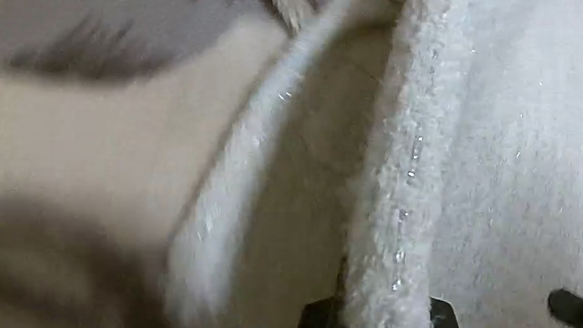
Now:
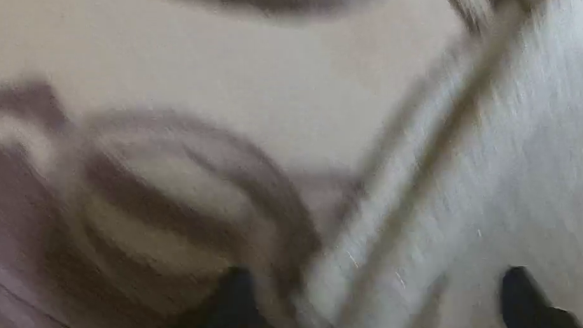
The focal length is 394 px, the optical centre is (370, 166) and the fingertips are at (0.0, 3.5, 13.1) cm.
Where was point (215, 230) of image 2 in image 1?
[69, 308]
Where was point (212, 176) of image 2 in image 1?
[56, 253]
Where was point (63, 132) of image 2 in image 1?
out of view
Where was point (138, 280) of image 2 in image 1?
out of view
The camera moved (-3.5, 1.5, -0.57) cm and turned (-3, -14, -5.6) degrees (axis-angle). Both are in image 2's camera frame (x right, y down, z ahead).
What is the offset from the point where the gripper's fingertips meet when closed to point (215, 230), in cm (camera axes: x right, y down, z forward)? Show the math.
Match in image 1: (69, 308)
Lens distortion: too large to triangulate
Depth ≈ 16.3 cm
Right of the camera ≈ -6.8 cm
Down from the camera ≈ 2.8 cm
Offset = (right, down, depth) − fingertips = (-6.8, 2.8, 16.3) − (0.0, 3.5, 13.1) = (-6.8, -0.7, 3.2) cm
Between the fingers? no
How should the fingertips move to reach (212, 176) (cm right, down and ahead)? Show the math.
Match in image 1: (56, 253)
Lens distortion: too large to triangulate
Depth ≈ 16.2 cm
Right of the camera ≈ -6.9 cm
Down from the camera ≈ 0.4 cm
Offset = (right, down, depth) − fingertips = (-6.9, 0.4, 16.2) − (0.0, 3.5, 13.1) = (-6.9, -3.1, 3.1) cm
Between the fingers? no
